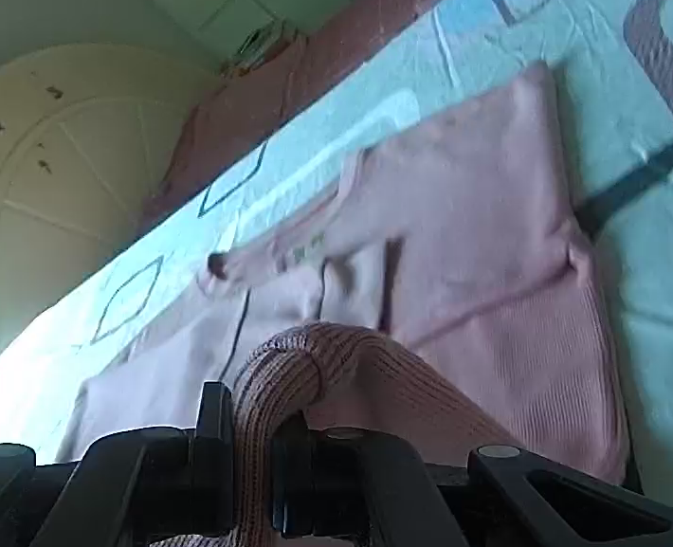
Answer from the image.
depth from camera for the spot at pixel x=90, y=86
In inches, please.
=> about 74.2 inches
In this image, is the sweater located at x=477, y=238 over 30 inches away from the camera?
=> nope
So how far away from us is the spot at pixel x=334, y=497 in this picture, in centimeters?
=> about 9.5 centimeters
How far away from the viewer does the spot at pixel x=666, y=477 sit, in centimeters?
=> about 22.9 centimeters
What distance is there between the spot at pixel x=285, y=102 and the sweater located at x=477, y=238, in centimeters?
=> about 149.0 centimeters
